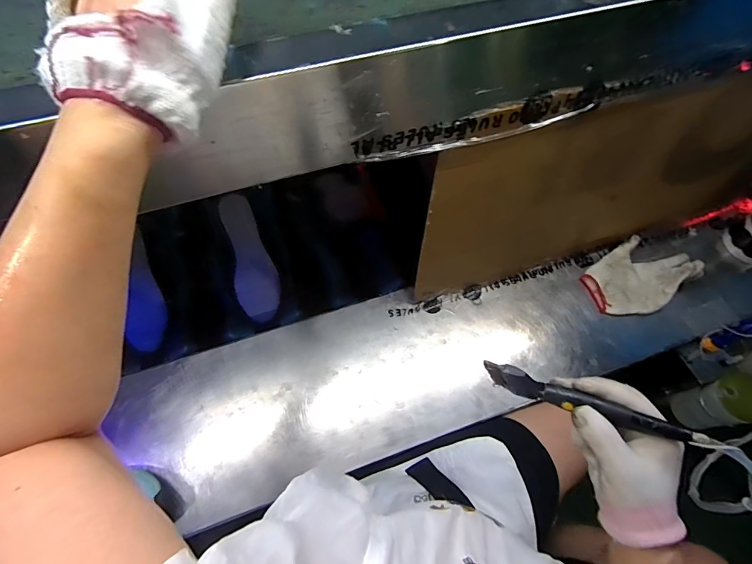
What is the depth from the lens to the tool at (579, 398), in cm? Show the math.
Opposite edges: (483, 362), (698, 440)
Physical size across the view ≈ 18.2 cm
Size in pixels = √((698 − 483)² + (440 − 362)²) = 229 px
Focal length ≈ 380 px
Distance from the camera = focal length × physical size ÷ size in pixels = 380 × 18.2 ÷ 229 = 30.2 cm
